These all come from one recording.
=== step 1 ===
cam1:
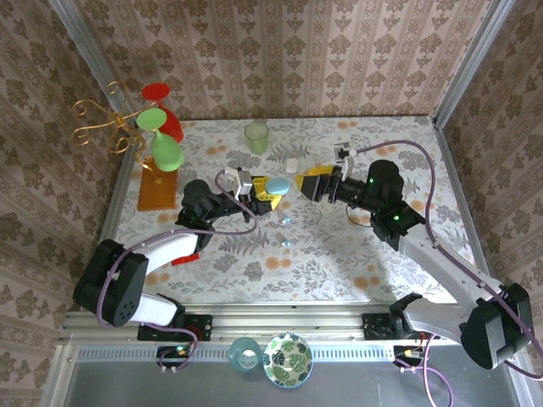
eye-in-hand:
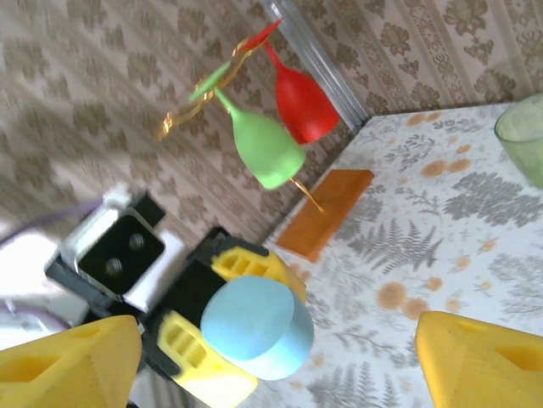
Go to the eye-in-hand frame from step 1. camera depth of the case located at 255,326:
141 mm
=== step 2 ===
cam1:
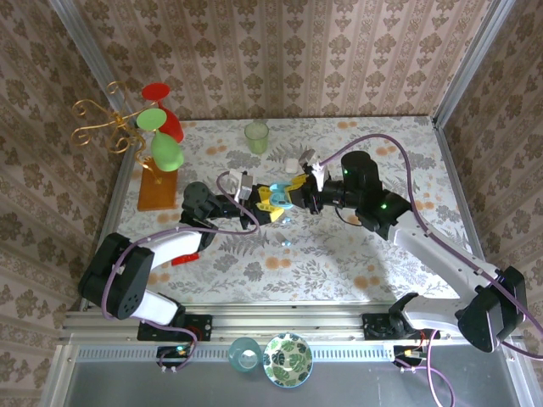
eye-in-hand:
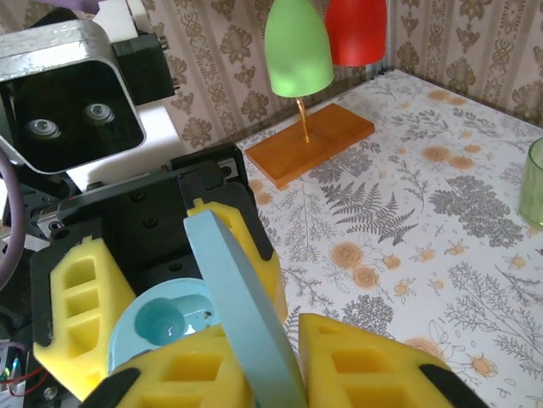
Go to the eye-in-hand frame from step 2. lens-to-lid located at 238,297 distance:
68 mm
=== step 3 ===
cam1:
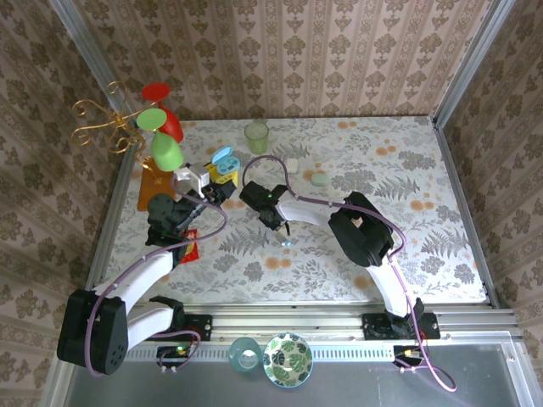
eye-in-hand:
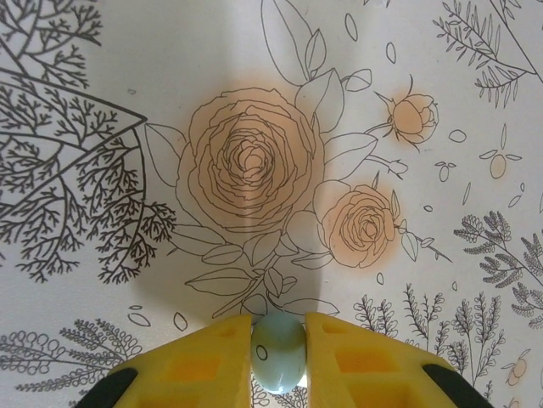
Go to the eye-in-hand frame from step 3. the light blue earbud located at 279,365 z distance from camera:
83 mm
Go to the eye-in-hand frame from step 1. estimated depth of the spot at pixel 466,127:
571 mm
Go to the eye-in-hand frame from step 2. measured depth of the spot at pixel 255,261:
120 mm
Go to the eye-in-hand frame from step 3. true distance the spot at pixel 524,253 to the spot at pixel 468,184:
50 mm
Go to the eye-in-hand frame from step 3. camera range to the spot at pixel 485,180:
125 mm
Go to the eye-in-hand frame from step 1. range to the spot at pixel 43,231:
631 mm
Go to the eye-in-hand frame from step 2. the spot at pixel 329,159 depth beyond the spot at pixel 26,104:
484 mm
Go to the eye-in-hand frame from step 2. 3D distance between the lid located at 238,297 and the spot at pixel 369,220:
424 mm
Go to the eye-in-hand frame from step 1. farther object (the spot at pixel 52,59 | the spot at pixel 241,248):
The spot at pixel 52,59
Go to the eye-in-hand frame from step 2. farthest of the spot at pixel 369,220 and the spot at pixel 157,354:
The spot at pixel 369,220
